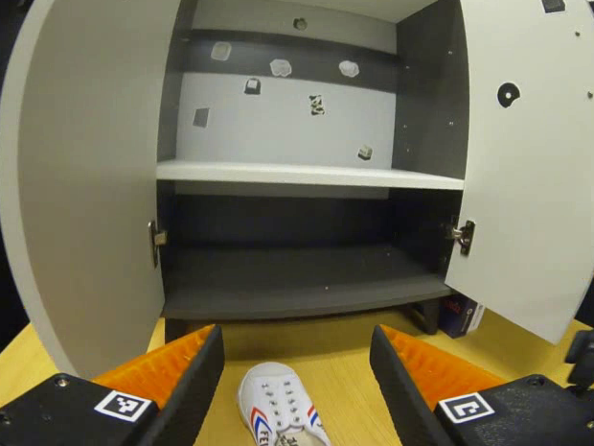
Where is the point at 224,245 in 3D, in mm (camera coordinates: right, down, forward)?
(-148, 53, 615)

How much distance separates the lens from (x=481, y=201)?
0.392 metres

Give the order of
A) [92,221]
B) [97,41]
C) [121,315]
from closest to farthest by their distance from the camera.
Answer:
[97,41]
[92,221]
[121,315]

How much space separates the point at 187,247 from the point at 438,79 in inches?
23.98

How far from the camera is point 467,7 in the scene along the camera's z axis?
1.087 ft

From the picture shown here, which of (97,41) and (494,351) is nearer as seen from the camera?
(97,41)

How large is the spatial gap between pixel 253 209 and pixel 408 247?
328 millimetres

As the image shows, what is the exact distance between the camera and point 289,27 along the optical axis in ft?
1.688

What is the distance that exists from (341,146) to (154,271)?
1.518ft

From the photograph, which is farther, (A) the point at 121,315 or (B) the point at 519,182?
(B) the point at 519,182

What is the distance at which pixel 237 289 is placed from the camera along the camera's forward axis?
43.7 centimetres

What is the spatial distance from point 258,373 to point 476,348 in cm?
39.3

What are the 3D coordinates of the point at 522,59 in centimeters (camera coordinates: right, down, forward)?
(30.7, -23.8, 26.8)

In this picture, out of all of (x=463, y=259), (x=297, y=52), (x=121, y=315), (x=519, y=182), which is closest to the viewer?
(x=121, y=315)

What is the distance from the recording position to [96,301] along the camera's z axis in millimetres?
172

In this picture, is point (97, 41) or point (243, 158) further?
point (243, 158)

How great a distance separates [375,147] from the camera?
0.636m

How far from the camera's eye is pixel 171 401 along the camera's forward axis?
8.4 cm

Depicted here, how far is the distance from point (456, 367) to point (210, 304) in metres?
0.344

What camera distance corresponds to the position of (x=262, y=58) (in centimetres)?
52.8

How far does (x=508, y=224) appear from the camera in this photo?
342 millimetres

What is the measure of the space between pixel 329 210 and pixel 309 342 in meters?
0.307

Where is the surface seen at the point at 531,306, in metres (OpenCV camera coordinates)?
(0.298, 0.131, 0.294)
